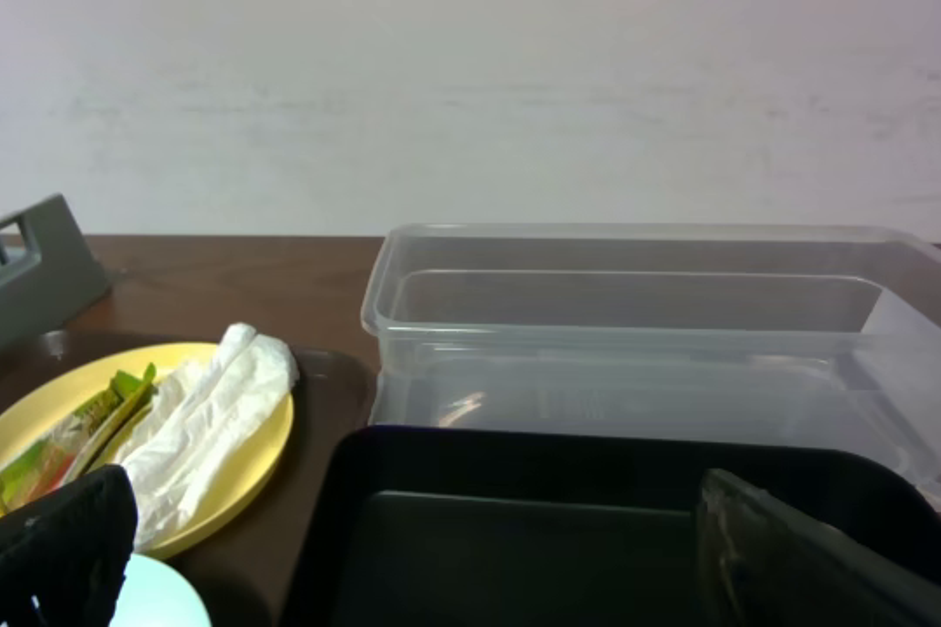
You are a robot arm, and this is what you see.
### Sideways adjustment for the round yellow plate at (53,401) in centimeters? Round it. Leave out the unit. Count right as positive.
-23

### how far till the fingertips are even with the round yellow plate
(Unit: centimeters) Round it. Leave out the unit.
23

